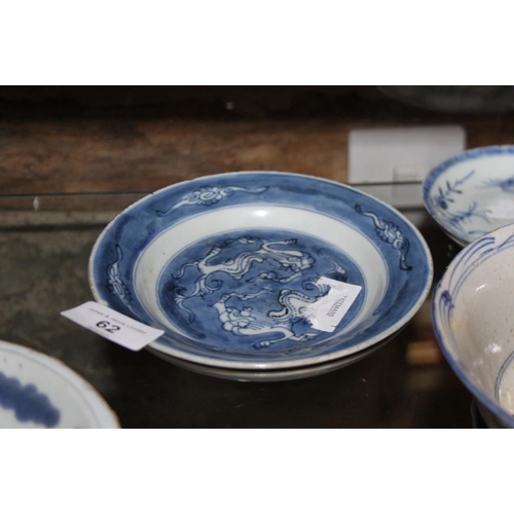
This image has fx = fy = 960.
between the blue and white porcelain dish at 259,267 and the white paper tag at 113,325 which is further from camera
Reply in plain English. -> In this photo, of the blue and white porcelain dish at 259,267 and the white paper tag at 113,325, the more distant one is the blue and white porcelain dish.
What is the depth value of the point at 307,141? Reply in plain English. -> The camera depth at the point at 307,141 is 66 cm.
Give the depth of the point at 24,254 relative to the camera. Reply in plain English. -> The camera depth at the point at 24,254 is 60 cm.
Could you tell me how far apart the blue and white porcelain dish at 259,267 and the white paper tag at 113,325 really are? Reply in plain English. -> The vector from the blue and white porcelain dish at 259,267 to the white paper tag at 113,325 has a length of 12 cm.
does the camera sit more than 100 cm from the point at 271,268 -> No
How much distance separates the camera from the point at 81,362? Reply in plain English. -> The point at 81,362 appears at a camera distance of 52 cm.
